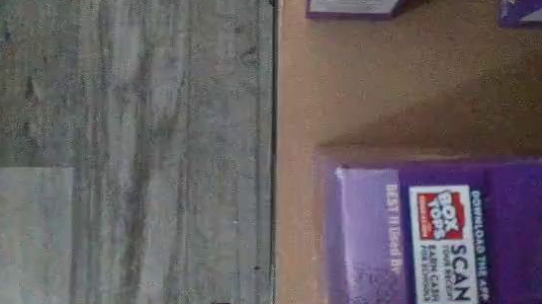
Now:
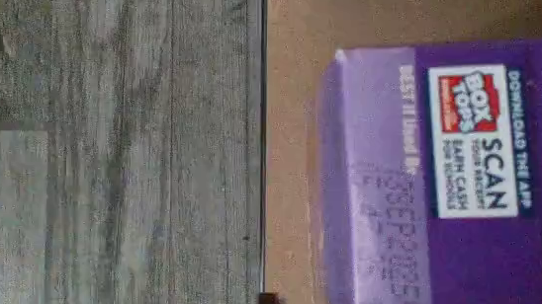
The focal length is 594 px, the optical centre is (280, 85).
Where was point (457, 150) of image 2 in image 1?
[431, 253]
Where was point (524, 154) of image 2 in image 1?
[483, 257]
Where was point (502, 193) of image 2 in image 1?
[466, 289]
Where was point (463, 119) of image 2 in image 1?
[436, 229]
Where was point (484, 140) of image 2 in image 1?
[452, 246]
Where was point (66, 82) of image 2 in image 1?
[91, 121]
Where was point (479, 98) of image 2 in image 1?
[448, 211]
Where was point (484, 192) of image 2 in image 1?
[452, 288]
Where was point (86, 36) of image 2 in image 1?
[110, 78]
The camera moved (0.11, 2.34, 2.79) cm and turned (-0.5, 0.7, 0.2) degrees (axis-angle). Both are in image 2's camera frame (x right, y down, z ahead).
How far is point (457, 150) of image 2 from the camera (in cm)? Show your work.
Match in image 1: (431, 253)
Lens distortion: small
With the camera's turn undone = (431, 253) rotated by (0.5, -0.7, -0.2) degrees = (424, 246)
Parallax in y = 246 - 150 = 96 px
Pixels from centre = 246 - 85 = 161 px
Depth = (focal length · move down - pixels from centre · move ahead) / parallax = (594 · 2.34 - 161 · 2.79) / 96 = (1389.96 - 449.19) / 96 = 940.77 / 96 = 9.8 cm
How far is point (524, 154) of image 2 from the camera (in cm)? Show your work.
Match in image 1: (483, 257)
Lens distortion: small
With the camera's turn undone = (483, 257) rotated by (0.5, -0.7, -0.2) degrees = (475, 250)
Parallax in y = 250 - 154 = 96 px
Pixels from centre = 250 - 85 = 165 px
Depth = (focal length · move down - pixels from centre · move ahead) / parallax = (594 · 2.34 - 165 · 2.79) / 96 = (1389.96 - 460.35) / 96 = 929.61 / 96 = 9.7 cm
